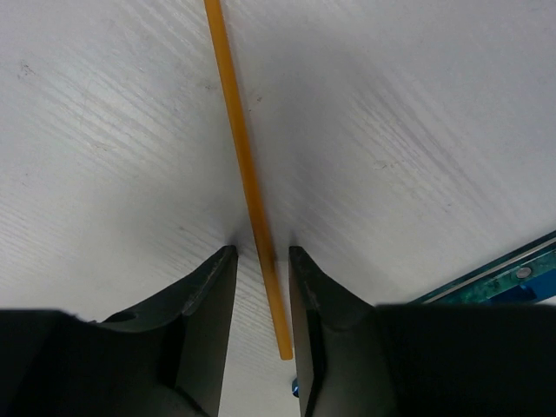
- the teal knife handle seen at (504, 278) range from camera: 15.0cm.
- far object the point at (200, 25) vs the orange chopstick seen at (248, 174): The orange chopstick seen at (248, 174).
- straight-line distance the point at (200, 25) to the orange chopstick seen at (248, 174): 5.1cm.
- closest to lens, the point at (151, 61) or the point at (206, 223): The point at (151, 61).
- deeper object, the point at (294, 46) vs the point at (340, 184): The point at (340, 184).
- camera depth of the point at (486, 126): 12.1cm.
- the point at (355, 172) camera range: 13.0cm.
